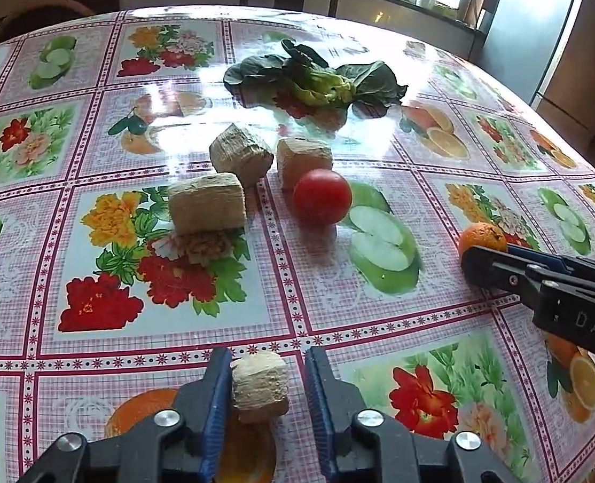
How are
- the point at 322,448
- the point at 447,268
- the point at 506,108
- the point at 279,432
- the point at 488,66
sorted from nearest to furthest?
the point at 322,448 < the point at 279,432 < the point at 447,268 < the point at 506,108 < the point at 488,66

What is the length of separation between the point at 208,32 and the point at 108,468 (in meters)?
0.379

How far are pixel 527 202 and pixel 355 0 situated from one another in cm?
138.9

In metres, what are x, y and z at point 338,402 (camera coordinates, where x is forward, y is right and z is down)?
(0.083, 0.012, 0.044)

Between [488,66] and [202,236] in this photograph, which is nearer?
[202,236]

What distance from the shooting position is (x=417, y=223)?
0.204 m

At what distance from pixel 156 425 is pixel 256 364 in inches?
1.71

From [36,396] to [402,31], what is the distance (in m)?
1.763

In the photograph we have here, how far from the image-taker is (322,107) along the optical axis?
27.3 cm

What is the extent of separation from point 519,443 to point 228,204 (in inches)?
7.70

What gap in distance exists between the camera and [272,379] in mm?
101

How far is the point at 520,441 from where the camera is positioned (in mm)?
118

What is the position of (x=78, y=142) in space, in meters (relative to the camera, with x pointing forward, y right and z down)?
(0.197, -0.159, -0.078)

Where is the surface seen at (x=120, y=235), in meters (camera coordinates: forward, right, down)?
(0.154, -0.092, -0.005)

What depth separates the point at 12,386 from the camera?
0.295 ft

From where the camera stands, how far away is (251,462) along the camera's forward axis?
9.9 cm

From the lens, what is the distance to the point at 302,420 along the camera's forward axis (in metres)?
0.113

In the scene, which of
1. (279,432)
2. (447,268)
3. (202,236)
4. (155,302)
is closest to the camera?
(279,432)

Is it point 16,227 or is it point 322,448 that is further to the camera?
point 16,227

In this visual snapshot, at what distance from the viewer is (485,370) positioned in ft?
0.469

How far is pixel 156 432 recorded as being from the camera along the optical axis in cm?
6.4

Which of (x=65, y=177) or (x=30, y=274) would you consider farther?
(x=65, y=177)

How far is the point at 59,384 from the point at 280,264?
0.118m
